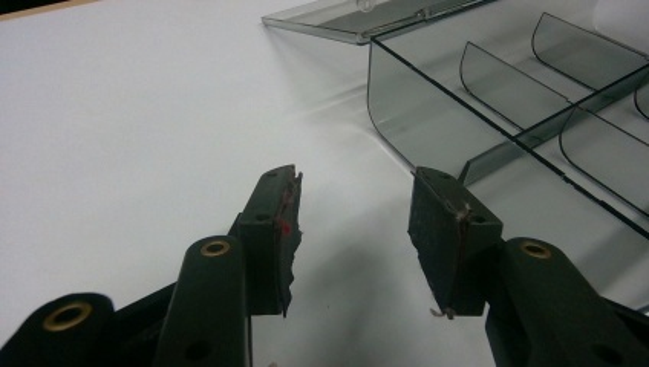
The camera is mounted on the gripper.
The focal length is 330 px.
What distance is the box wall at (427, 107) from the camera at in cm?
Approx. 12.1 centimeters.
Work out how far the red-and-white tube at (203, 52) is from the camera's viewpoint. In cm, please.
This image doesn't seem to have a red-and-white tube in it.
